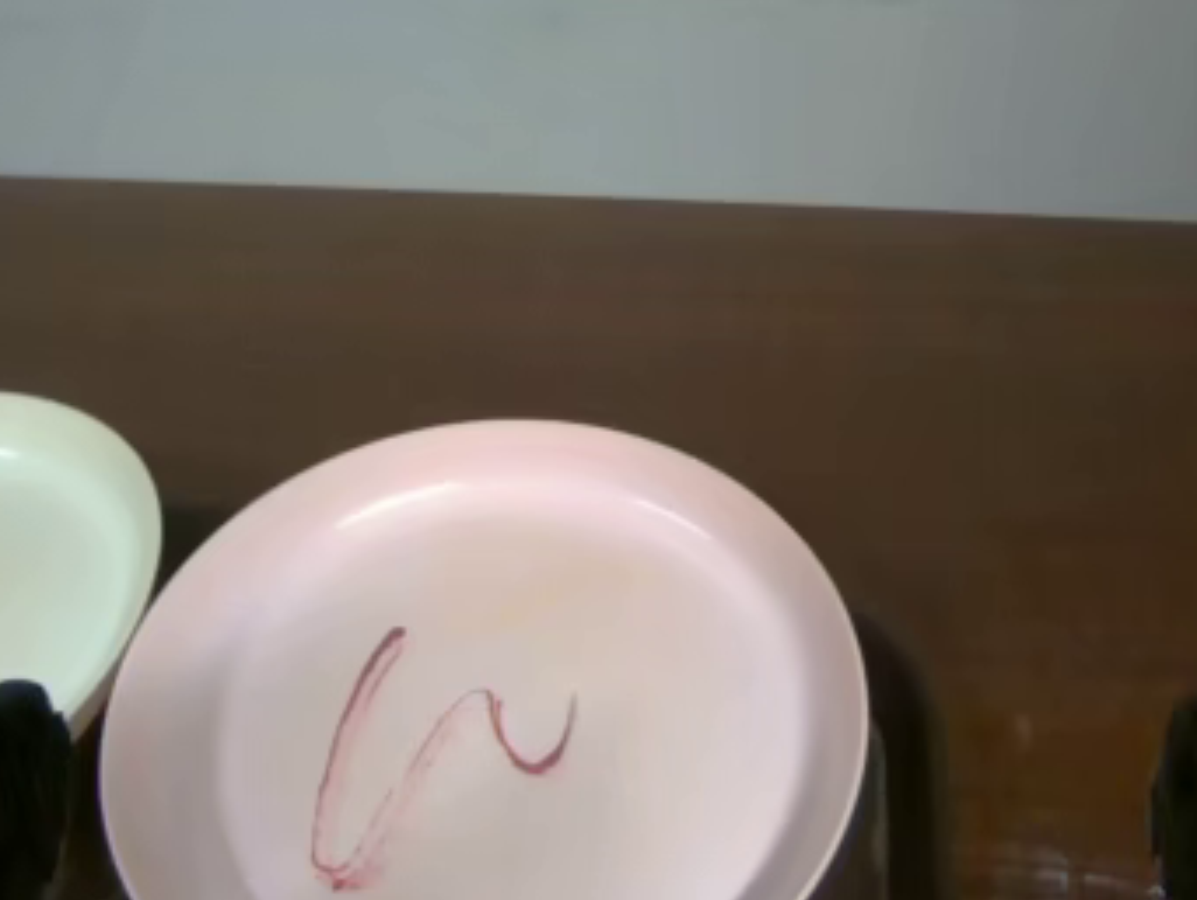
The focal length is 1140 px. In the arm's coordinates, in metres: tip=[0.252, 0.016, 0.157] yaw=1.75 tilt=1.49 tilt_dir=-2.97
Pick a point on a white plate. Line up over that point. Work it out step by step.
White plate: at (491, 702)
Where the gripper would land: below the image
Error right in the image ~ -0.029 m
Error up in the image ~ 0.142 m
Image right, in the arm's axes = (cos(yaw), sin(yaw)) = (cos(1.75), sin(1.75)) = (-0.178, 0.984)
Image up, in the arm's axes = (-sin(yaw), cos(yaw)) = (-0.984, -0.178)
Move = error right * image right + error up * image up = -0.029 * (-0.178, 0.984) + 0.142 * (-0.984, -0.178) = (-0.135, -0.054) m
Target = tip + move = (0.252, 0.016) + (-0.135, -0.054) = (0.117, -0.038) m
Distance to move = sqrt((-0.135)**2 + (-0.054)**2) = 0.145 m
Lined up already (within 0.02 m)? 0.145 >= 0.02, so no
